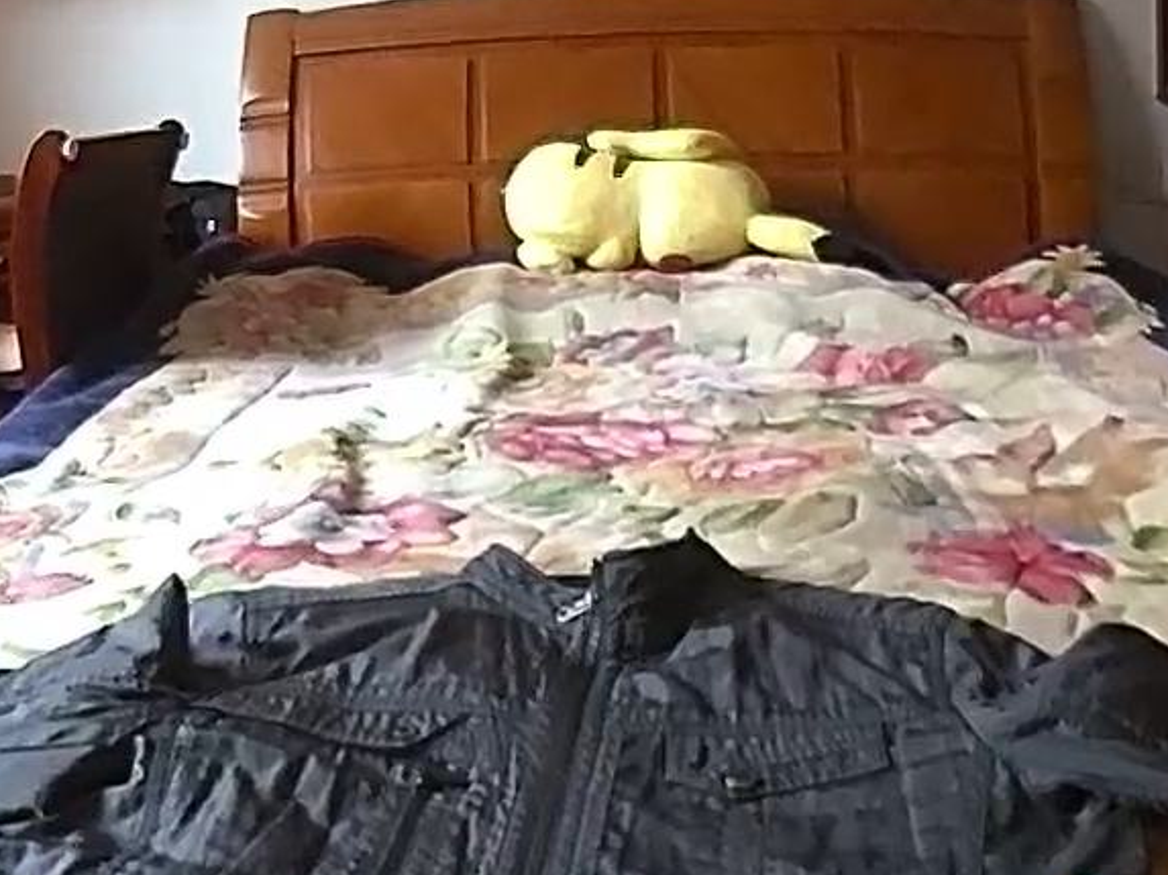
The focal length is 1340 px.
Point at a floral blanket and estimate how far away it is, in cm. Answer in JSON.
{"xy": [1007, 455], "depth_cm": 101.5}
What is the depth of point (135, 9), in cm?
217.2
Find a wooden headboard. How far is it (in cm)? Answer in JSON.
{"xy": [918, 115], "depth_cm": 195.8}
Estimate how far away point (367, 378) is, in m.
1.501
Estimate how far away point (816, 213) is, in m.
1.990
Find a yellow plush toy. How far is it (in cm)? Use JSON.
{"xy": [612, 198], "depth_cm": 181.8}
